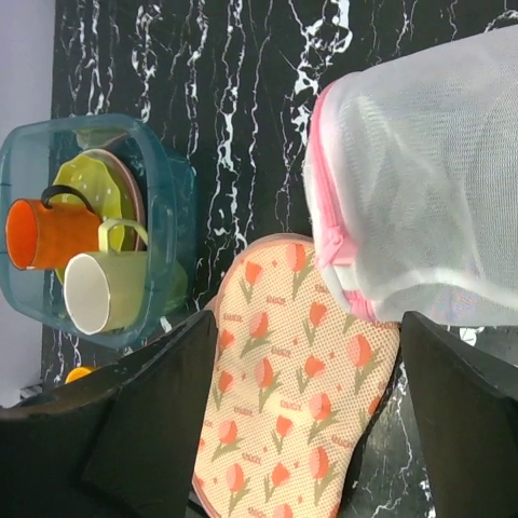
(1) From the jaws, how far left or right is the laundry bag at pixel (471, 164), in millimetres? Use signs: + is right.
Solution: +78
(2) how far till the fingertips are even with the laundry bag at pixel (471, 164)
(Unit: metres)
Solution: 0.082
